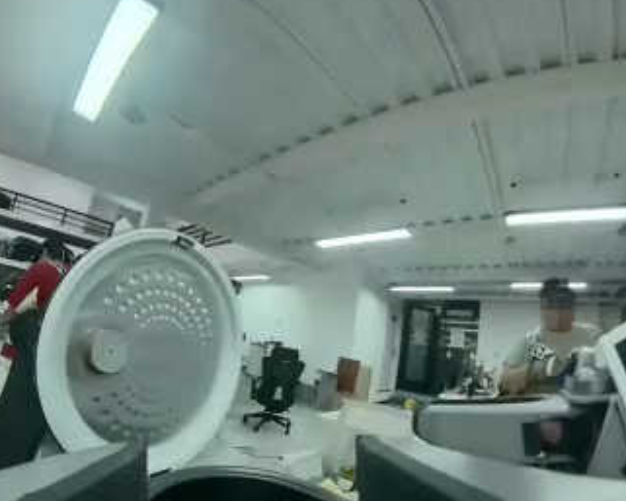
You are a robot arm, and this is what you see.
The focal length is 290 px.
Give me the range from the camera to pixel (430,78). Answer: I'd say 1.89 m.
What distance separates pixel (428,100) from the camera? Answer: Somewhere near 2.04 m.
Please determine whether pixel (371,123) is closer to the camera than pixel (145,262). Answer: No.
